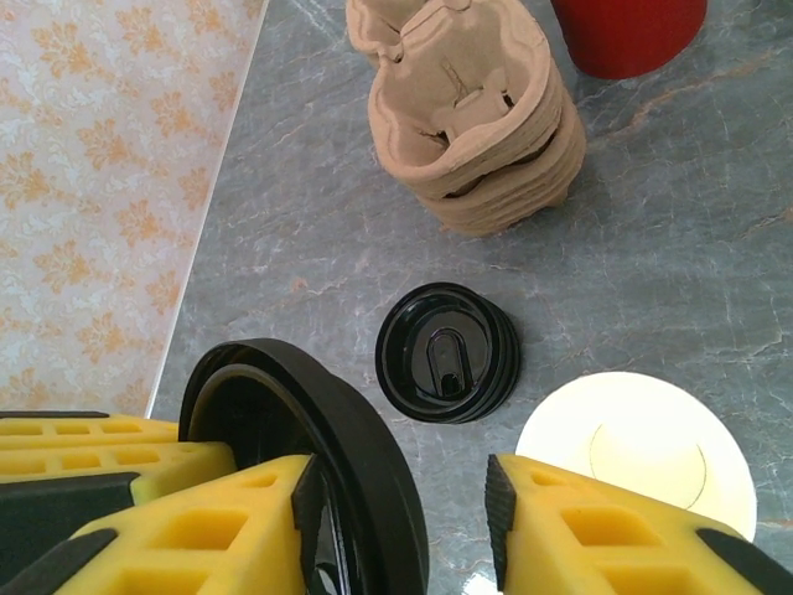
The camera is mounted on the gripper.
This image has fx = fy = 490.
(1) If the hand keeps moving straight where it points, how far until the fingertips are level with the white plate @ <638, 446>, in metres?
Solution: 0.147m more.
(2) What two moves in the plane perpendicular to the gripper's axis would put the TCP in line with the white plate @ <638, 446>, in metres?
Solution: It's 0.140m right and 0.133m down.
